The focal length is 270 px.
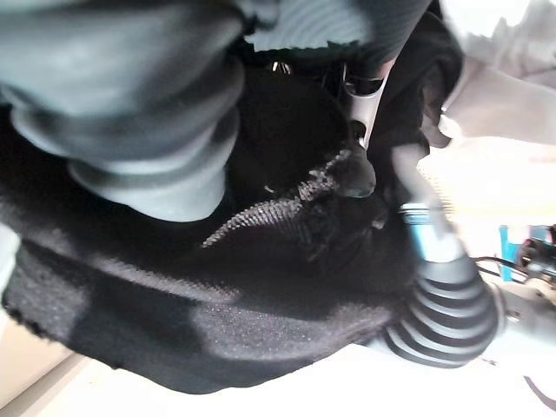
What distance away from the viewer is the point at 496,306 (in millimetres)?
169

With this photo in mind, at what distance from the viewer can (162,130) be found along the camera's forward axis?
67mm

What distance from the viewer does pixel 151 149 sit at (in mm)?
70

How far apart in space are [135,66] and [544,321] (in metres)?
0.259

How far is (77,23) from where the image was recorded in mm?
45

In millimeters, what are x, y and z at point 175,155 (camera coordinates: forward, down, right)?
(73, -18, -24)

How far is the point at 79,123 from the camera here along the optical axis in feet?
0.201

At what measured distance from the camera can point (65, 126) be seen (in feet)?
0.200

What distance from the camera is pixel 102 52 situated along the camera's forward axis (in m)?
0.049

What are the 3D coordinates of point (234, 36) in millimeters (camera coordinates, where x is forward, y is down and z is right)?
(62, -42, -7)

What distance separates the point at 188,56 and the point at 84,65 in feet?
0.064

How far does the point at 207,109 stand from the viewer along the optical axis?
7.0 cm

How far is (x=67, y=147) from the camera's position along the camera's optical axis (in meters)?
0.065

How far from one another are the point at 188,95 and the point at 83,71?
0.021m

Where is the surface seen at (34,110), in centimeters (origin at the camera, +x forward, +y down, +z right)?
(5.9, -2.4, -5.0)

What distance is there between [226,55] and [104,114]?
0.101 ft

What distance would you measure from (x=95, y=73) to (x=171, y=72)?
14mm
